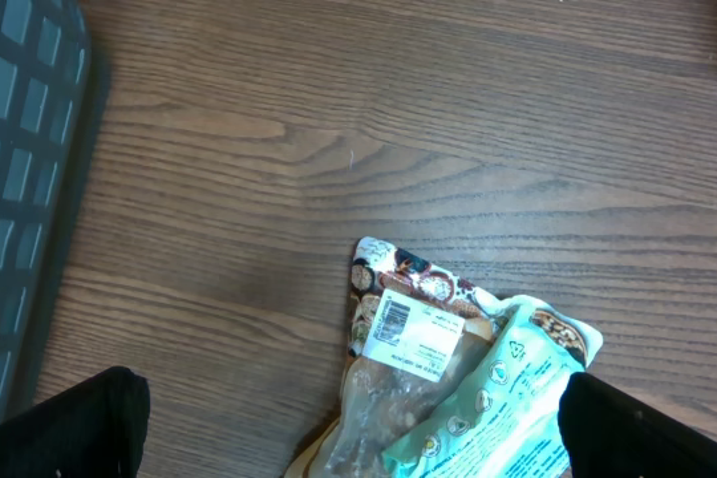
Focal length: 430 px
From the wrist cam's point of view, where is the teal packet seen at 489,436 relative to the gripper's aim, horizontally and vertically? Answer: Right by 7 centimetres / down by 12 centimetres.
Quick sanity check: is the grey basket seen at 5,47 closer than 50 centimetres to the end effector tips? Write 1 for yes and 0 for no. Answer: 1
Compute the depth of the teal packet seen at 489,436 in camera coordinates. Answer: About 22 centimetres.
